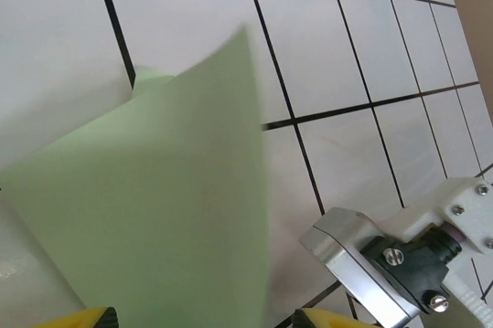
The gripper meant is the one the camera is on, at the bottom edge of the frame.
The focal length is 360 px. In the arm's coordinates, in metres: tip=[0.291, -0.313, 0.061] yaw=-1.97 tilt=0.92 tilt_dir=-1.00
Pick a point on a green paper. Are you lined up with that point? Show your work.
Green paper: pixel (144, 204)
Going straight down, the gripper lands at: (121, 313)
Offset right in the image ≈ 0.003 m
Offset up in the image ≈ 0.040 m
Image right, in the arm's axes = (cos(yaw), sin(yaw)) = (cos(-1.97), sin(-1.97)) = (-0.389, -0.921)
Image up, in the arm's axes = (-sin(yaw), cos(yaw)) = (0.921, -0.389)
Move = offset right × image right + offset up × image up = 0.003 × (-0.389, -0.921) + 0.040 × (0.921, -0.389) = (0.036, -0.018) m
Goal = tip + move = (0.291, -0.313) + (0.036, -0.018) = (0.327, -0.331) m
Length of the move = √(0.036² + (-0.018)²) = 0.040 m
Lined up (within 0.02 m)? 0.040 ≥ 0.02, so no
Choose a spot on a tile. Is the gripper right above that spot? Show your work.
Tile: pixel (371, 21)
Going straight down, the gripper lands at: (121, 313)
Offset right in the image ≈ 0.210 m
Offset up in the image ≈ 0.228 m
Image right, in the arm's axes = (cos(yaw), sin(yaw)) = (cos(-1.97), sin(-1.97)) = (-0.389, -0.921)
Image up, in the arm's axes = (-sin(yaw), cos(yaw)) = (0.921, -0.389)
Move = offset right × image right + offset up × image up = 0.210 × (-0.389, -0.921) + 0.228 × (0.921, -0.389) = (0.128, -0.282) m
Goal = tip + move = (0.291, -0.313) + (0.128, -0.282) = (0.419, -0.595) m
Length of the move = √(0.128² + (-0.282)²) = 0.310 m
Lined up (within 0.02 m)? 0.310 ≥ 0.02, so no
